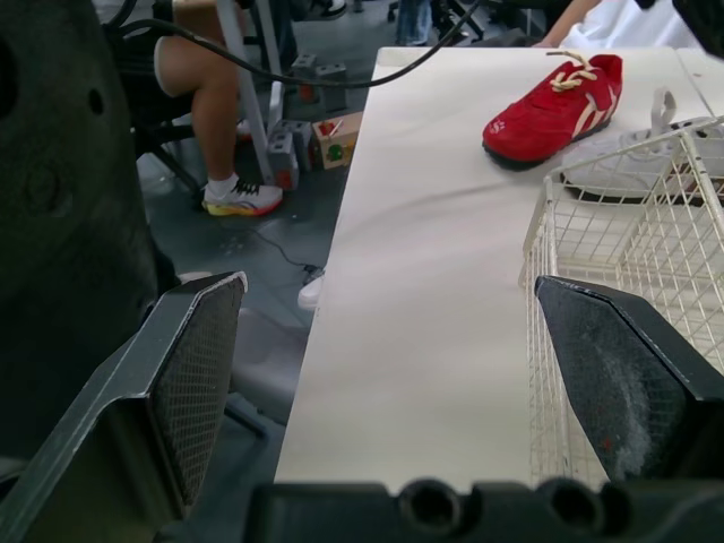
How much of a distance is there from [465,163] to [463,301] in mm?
168

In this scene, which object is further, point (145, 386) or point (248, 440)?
point (248, 440)

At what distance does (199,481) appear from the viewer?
7.2cm

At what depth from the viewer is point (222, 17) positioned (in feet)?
3.375

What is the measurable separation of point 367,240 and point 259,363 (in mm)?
195

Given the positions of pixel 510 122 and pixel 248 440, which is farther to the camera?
pixel 248 440

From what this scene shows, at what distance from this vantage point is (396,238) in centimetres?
37.7

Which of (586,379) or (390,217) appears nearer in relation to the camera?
(586,379)

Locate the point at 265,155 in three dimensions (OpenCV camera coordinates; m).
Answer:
(-0.303, -0.348, 1.324)

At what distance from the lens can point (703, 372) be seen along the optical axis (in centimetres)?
6.2

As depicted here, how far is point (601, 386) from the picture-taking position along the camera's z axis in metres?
0.077

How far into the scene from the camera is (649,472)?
0.212 feet

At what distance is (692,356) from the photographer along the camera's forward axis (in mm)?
65

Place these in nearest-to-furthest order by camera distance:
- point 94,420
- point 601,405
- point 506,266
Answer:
point 94,420 → point 601,405 → point 506,266

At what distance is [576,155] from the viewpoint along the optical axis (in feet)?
1.275

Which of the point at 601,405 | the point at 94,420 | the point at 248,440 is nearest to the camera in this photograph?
the point at 94,420

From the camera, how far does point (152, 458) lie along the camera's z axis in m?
0.062

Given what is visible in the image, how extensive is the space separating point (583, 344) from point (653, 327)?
0.015 m

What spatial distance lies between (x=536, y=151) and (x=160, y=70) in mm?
977

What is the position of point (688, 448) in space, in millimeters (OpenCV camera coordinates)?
(44, 24, 60)

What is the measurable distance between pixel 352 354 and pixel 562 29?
0.931 metres

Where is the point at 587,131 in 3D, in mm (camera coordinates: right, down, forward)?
(221, -139, 436)
